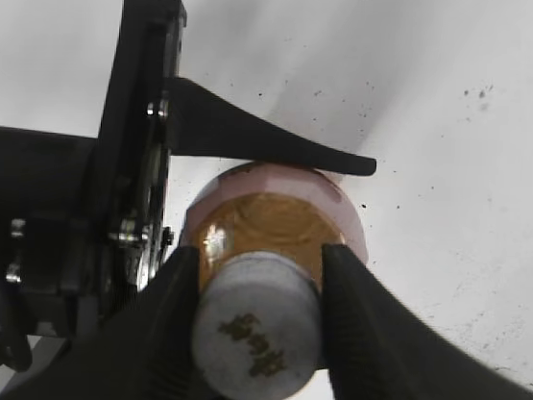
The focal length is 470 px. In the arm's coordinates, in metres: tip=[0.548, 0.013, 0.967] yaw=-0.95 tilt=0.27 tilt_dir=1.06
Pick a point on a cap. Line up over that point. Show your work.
Cap: pixel (256, 328)
Spot straight below the gripper: (262, 283)
Error right in the picture ≈ 0.002 m
Error up in the picture ≈ 0.001 m
Picture right, in the arm's axes = (cos(yaw), sin(yaw)) = (cos(-0.95), sin(-0.95)) = (0.582, -0.813)
Picture up, in the arm's axes = (-sin(yaw), cos(yaw)) = (0.813, 0.582)
Move = error right × picture right + error up × picture up = 0.002 × (0.582, -0.813) + 0.001 × (0.813, 0.582) = (0.002, -0.001) m
Target = tip + move = (0.548, 0.013) + (0.002, -0.001) = (0.550, 0.012) m
Length of the move = √(0.002² + (-0.001)²) = 0.002 m
Lined up already (within 0.02 m)? 0.002 < 0.02, so yes
